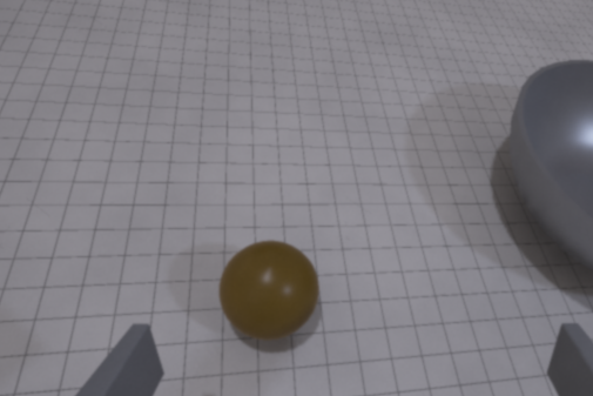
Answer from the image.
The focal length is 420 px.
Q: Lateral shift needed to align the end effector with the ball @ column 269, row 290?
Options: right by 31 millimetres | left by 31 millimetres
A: left by 31 millimetres
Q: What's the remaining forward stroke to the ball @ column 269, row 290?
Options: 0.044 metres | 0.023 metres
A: 0.044 metres
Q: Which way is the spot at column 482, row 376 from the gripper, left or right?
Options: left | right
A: right
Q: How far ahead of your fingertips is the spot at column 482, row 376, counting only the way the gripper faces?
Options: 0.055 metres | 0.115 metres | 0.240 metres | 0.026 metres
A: 0.055 metres
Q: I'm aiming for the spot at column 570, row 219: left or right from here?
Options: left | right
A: right
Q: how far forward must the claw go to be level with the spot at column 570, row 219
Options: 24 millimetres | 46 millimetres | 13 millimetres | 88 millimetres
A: 88 millimetres
